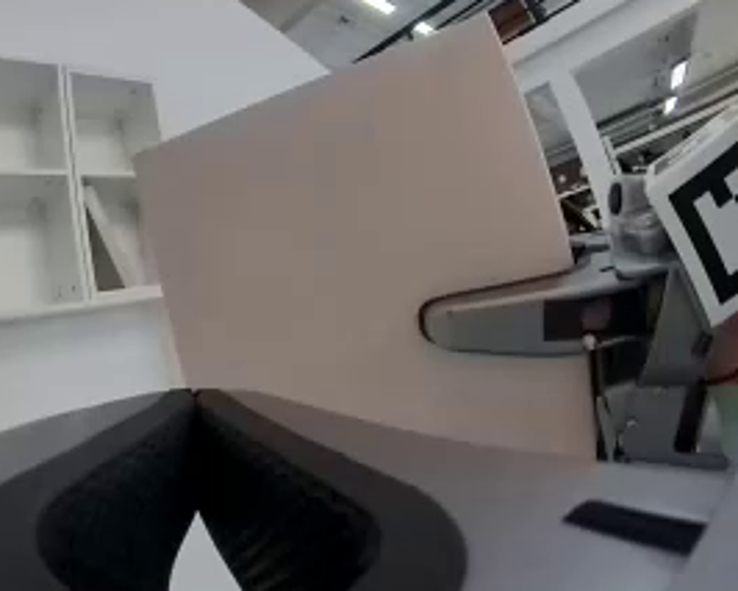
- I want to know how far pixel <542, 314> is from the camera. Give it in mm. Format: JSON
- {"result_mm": 214}
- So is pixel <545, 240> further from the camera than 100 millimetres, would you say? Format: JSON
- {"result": true}
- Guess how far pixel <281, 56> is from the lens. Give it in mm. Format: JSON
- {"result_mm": 1833}
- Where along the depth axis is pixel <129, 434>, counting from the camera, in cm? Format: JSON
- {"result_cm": 8.2}
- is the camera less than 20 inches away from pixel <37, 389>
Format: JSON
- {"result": false}
